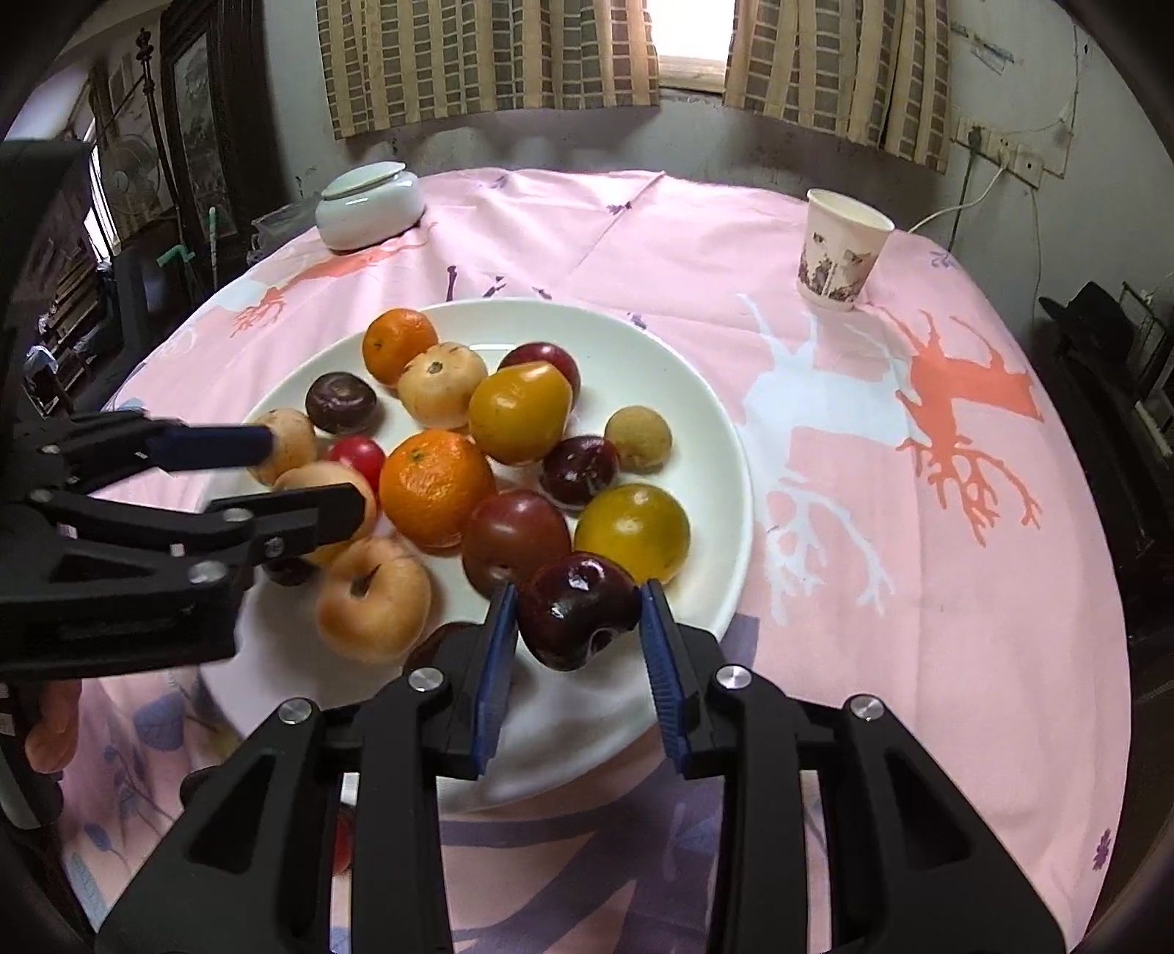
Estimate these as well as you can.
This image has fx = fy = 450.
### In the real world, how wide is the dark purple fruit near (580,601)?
~3.3 cm

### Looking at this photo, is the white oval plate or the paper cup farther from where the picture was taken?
The paper cup

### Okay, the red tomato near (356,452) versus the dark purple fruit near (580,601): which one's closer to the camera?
The dark purple fruit

